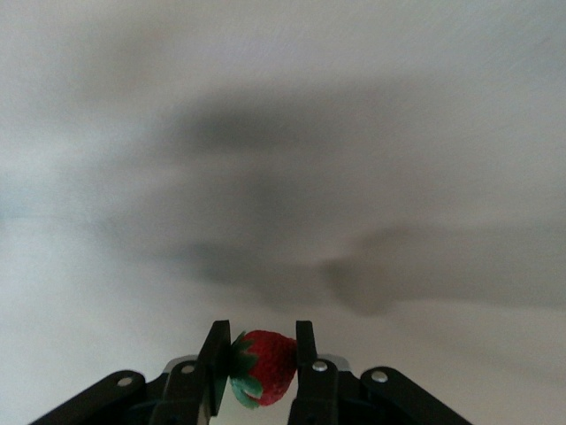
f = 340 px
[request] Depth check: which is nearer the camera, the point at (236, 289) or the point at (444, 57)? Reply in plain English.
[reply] It looks like the point at (444, 57) is nearer.
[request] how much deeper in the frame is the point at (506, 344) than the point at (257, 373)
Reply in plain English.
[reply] 4.2 cm behind.
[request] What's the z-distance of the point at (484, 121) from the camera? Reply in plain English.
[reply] 14.4 cm, roughly.
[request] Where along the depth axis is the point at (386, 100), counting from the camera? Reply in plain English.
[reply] The camera is 15.4 cm from the point at (386, 100).
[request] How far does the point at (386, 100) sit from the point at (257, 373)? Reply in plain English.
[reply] Around 13.0 cm.
